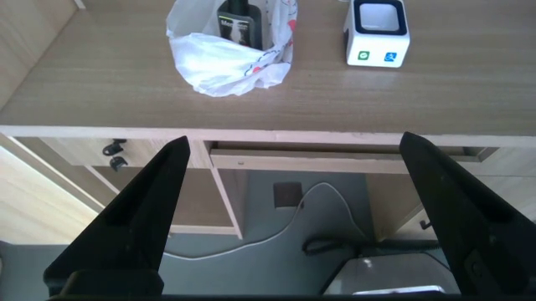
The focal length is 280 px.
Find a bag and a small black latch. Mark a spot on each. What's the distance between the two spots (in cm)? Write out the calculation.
Bag: pixel (224, 67), depth ≈ 40.6 cm
Small black latch: pixel (118, 161), depth ≈ 47.6 cm
Difference in the image plane ≈ 23.9 cm
Depth difference = 47.6 − 40.6 = 7.0 cm
Distance = √(difference in the image plane² + depth difference²) = √(23.9² + 7.0²) = 24.9 cm
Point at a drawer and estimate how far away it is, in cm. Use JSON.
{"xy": [79, 150], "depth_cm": 49.4}
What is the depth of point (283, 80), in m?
0.468
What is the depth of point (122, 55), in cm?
50.7
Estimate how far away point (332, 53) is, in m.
0.508
